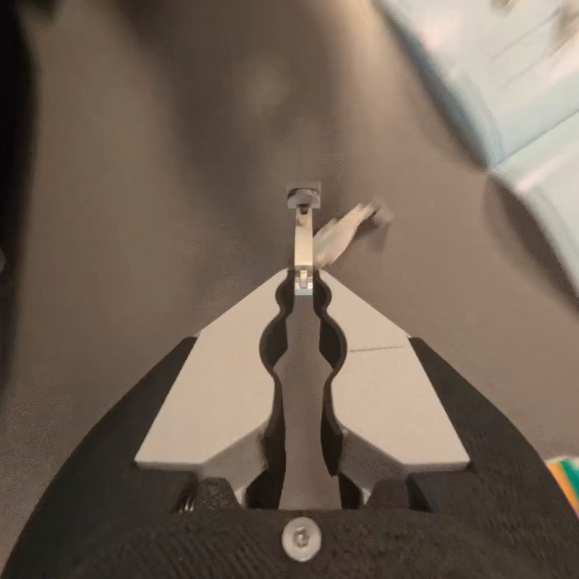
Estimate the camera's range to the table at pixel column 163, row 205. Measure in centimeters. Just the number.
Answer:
21.9
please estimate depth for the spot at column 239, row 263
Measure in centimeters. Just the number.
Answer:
21.4
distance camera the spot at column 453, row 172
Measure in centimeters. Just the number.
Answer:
19.7
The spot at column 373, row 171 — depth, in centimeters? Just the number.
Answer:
20.3
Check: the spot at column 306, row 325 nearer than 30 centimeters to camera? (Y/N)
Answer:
Y
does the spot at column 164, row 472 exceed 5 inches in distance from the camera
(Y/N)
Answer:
N
